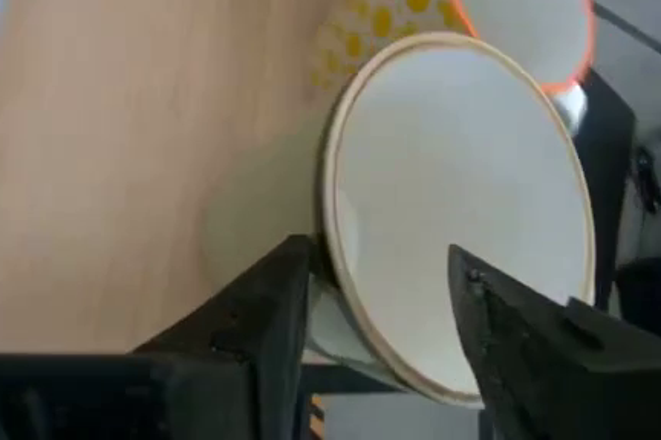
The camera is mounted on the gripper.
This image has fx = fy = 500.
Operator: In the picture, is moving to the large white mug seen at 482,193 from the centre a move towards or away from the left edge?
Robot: away from
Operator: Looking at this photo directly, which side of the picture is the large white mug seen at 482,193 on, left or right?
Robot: right
